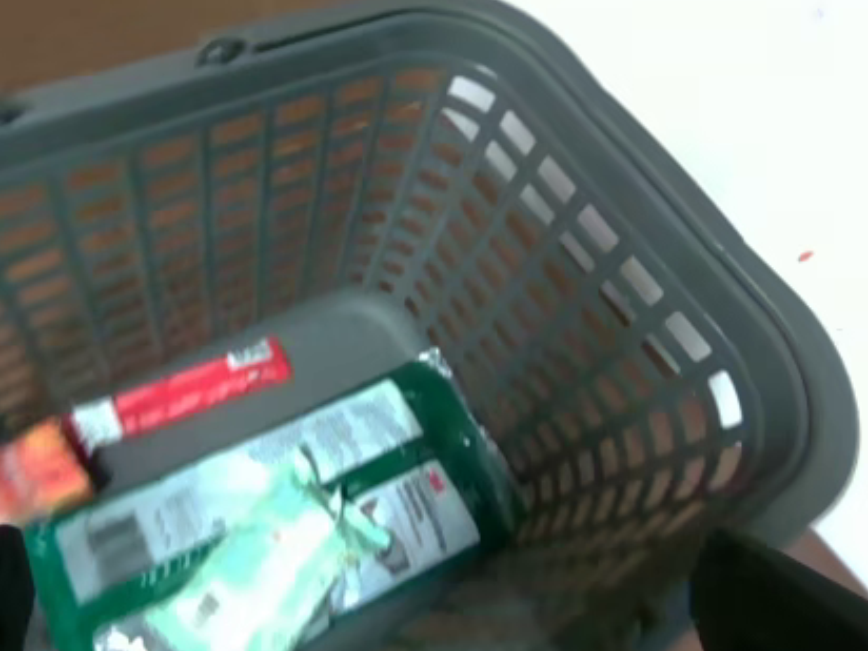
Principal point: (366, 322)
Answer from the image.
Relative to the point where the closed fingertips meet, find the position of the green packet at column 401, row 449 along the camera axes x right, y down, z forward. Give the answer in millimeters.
[25, 56, 384]
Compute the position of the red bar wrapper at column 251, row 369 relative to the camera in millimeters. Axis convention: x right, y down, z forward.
[-84, 35, 497]
